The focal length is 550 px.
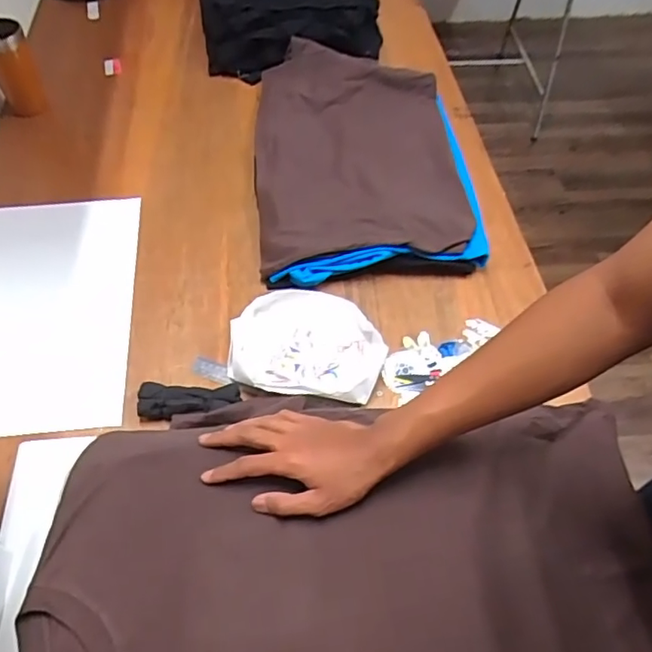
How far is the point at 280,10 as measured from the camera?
1078 millimetres

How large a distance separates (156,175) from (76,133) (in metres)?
0.22

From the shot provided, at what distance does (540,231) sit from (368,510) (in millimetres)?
1782

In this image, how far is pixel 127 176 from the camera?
101.7 cm

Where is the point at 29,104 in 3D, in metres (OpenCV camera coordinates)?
(-0.549, -0.409, 1.021)

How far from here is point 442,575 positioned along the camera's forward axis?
0.52 meters

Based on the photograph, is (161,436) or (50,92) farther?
(50,92)

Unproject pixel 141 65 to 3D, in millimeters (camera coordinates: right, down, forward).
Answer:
(-401, -564, 1208)

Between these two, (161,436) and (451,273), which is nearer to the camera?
(161,436)

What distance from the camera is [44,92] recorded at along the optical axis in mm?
1021

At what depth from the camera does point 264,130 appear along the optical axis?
3.279 feet

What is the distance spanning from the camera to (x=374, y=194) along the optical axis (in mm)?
920

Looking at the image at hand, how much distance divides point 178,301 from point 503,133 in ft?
6.66

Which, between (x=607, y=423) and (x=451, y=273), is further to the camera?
(x=451, y=273)

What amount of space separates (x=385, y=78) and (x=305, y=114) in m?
0.18

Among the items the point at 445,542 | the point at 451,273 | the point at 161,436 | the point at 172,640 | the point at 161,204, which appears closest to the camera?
the point at 172,640

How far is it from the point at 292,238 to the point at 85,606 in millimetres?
544

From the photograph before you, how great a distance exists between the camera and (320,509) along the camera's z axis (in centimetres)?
51.2

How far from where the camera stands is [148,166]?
3.345 feet

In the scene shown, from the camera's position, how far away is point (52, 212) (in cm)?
90.8

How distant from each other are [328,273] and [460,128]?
0.50 m

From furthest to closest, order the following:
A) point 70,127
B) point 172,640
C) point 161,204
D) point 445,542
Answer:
point 70,127 → point 161,204 → point 445,542 → point 172,640

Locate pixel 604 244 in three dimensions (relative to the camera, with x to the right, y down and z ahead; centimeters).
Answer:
(100.4, -29.2, 204.7)
